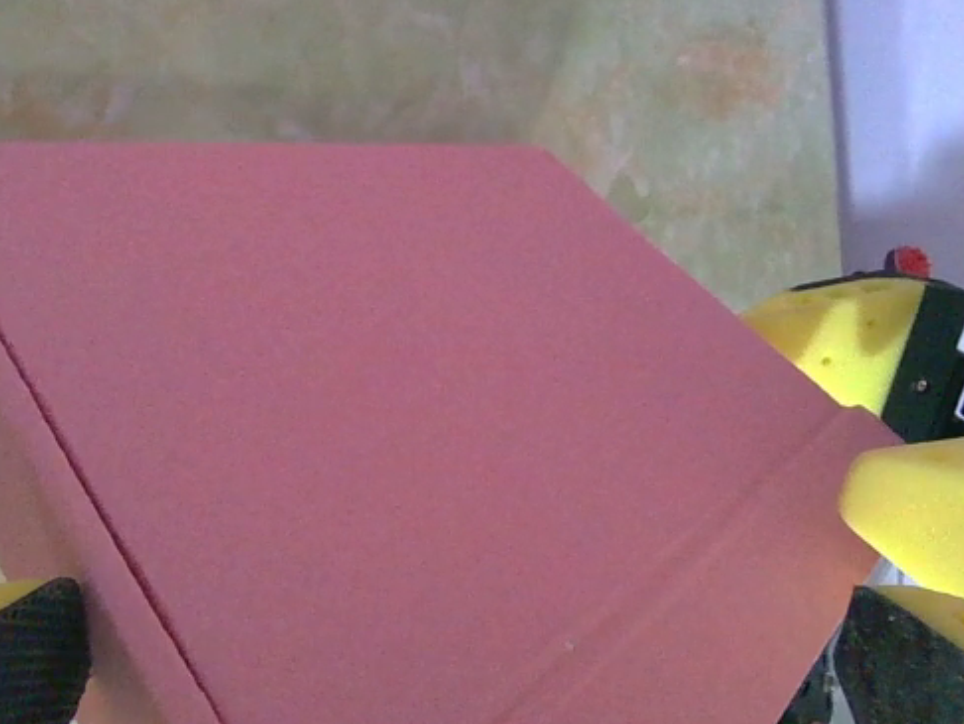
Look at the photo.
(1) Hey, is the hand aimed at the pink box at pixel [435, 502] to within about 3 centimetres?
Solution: yes
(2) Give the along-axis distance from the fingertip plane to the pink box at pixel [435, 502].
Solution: around 2.6 centimetres
